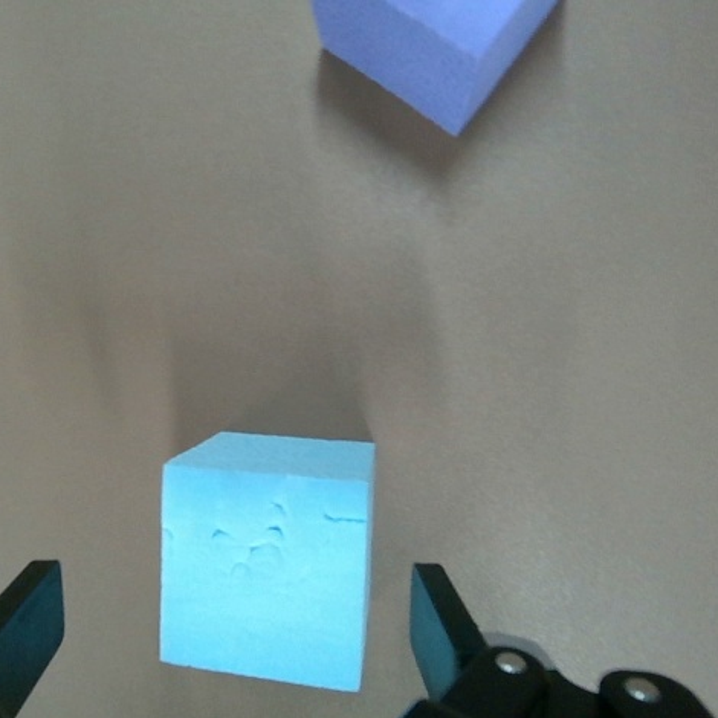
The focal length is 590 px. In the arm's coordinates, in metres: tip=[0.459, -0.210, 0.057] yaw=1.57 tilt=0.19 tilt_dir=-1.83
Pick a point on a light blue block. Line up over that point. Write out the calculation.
Light blue block: pixel (266, 512)
Where the gripper would land: (241, 589)
Offset right in the image ≈ 0.008 m
Offset up in the image ≈ 0.023 m
Image right, in the arm's axes = (cos(yaw), sin(yaw)) = (cos(1.57), sin(1.57)) = (0.001, 1.000)
Image up, in the arm's axes = (-sin(yaw), cos(yaw)) = (-1.000, 0.001)
Move = offset right × image right + offset up × image up = 0.008 × (0.001, 1.000) + 0.023 × (-1.000, 0.001) = (-0.023, 0.008) m
Goal = tip + move = (0.459, -0.210) + (-0.023, 0.008) = (0.436, -0.202) m
Distance to move = √((-0.023)² + 0.008²) = 0.024 m
Lined up already (within 0.02 m)? 0.024 ≥ 0.02, so no
